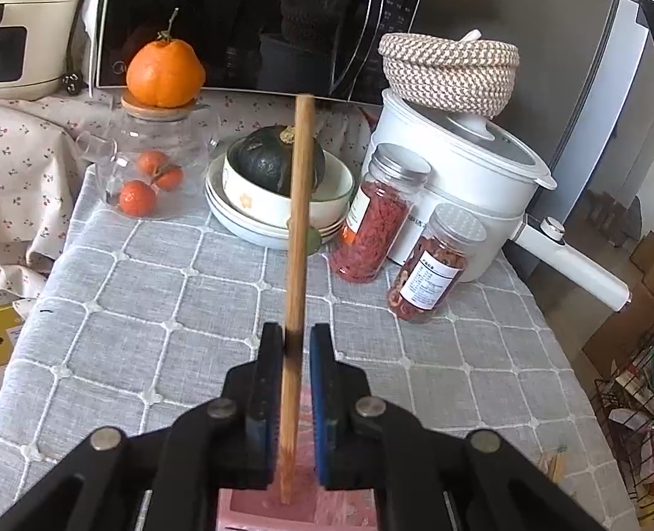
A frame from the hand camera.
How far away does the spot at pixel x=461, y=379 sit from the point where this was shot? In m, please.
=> The range from the camera to the spot at pixel x=461, y=379 is 0.348 m.
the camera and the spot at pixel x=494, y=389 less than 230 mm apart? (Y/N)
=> N
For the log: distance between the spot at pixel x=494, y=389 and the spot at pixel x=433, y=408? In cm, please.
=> The straight-line distance between the spot at pixel x=494, y=389 and the spot at pixel x=433, y=408 is 8.5 cm.
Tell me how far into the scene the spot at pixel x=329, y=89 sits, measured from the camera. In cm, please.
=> Measured from the camera, the spot at pixel x=329, y=89 is 52.2 cm away.
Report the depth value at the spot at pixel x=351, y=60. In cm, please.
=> Relative to the camera, the spot at pixel x=351, y=60 sits at a depth of 49.6 cm.
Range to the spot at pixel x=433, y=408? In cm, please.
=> From where the picture was taken, the spot at pixel x=433, y=408 is about 31.3 cm away.
